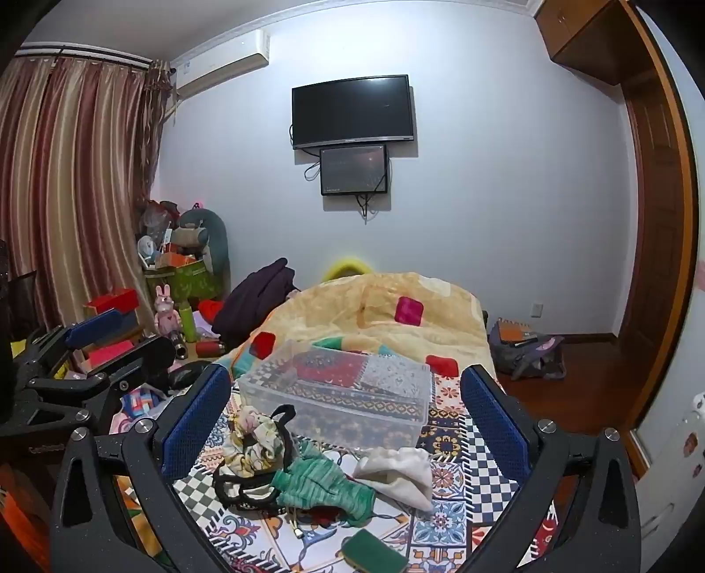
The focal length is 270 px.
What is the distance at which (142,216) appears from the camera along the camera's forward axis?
5.513 feet

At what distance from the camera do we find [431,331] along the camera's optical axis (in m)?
0.76

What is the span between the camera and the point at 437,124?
4.256 feet

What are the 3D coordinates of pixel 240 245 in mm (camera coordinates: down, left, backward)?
(-333, 740, -1830)

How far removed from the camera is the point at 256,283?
1050mm

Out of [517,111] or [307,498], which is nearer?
[307,498]

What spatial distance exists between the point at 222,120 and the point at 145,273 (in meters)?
1.23

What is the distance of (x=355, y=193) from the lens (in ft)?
5.06

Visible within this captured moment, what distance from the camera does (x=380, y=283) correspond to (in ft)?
2.93

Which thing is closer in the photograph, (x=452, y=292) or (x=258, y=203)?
(x=452, y=292)

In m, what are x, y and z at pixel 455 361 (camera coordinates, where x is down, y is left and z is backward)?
(0.175, -0.284, -0.641)

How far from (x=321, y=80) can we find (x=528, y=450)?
1.91 m

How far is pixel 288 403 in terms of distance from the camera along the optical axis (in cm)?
32.4

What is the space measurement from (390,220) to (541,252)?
3.262 ft

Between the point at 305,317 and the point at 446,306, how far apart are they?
0.46 m

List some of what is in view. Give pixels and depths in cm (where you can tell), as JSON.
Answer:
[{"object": "clear plastic box", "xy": [344, 392]}, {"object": "green sponge", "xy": [375, 551]}, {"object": "green knit cloth", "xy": [321, 489], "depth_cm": 22.7}, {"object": "white cloth", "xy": [401, 472], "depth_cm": 24.1}, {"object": "bag", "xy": [524, 348], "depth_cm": 119.0}]

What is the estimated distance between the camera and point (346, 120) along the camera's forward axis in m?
1.34
